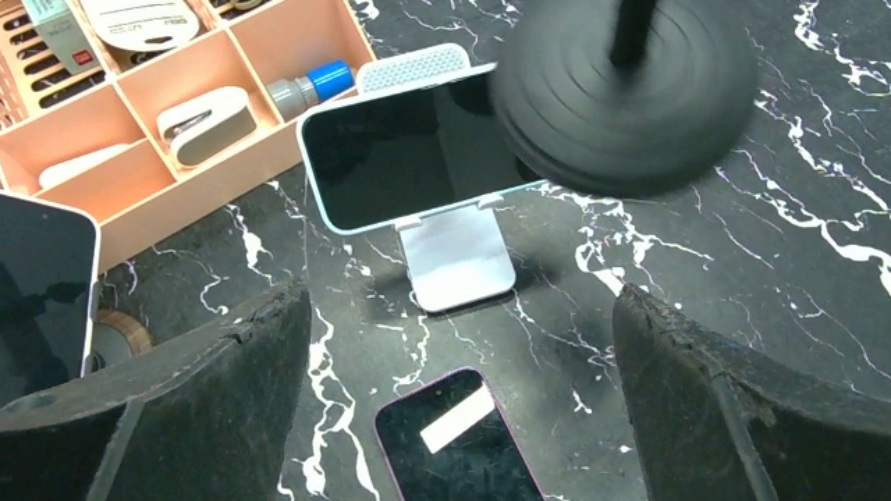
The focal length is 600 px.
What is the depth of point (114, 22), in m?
0.488
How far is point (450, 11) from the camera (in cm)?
53.5
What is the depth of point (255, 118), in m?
0.434
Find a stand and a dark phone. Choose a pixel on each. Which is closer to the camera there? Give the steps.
Stand: at (461, 273), depth ≈ 39.5 cm
Dark phone: at (412, 155), depth ≈ 34.1 cm
Depths: 34.1 < 39.5
Closer to the camera: dark phone
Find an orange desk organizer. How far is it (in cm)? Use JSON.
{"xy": [56, 113], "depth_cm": 38.0}
